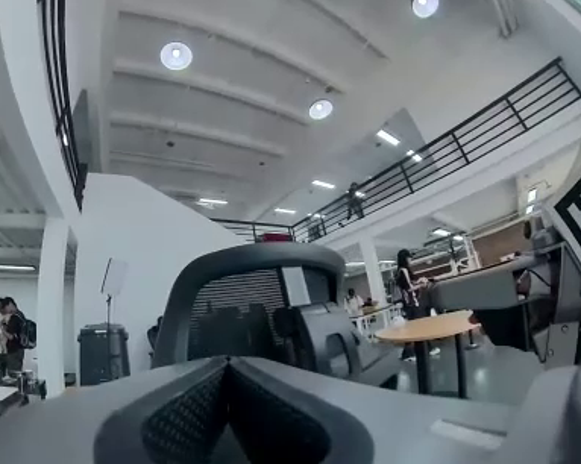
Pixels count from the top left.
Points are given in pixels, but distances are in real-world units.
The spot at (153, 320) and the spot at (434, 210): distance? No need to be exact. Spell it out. eighteen feet
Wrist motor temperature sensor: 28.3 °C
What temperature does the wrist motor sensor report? The wrist motor sensor reports 28.3 °C.
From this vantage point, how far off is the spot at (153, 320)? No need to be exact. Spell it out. nine feet
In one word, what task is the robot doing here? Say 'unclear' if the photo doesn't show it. Unclear
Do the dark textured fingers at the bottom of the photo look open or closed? They look closed, with their tips meeting.
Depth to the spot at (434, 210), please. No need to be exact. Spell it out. fifteen feet
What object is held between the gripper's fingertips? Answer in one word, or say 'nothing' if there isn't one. Nothing
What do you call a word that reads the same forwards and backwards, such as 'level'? It is called a palindrome.
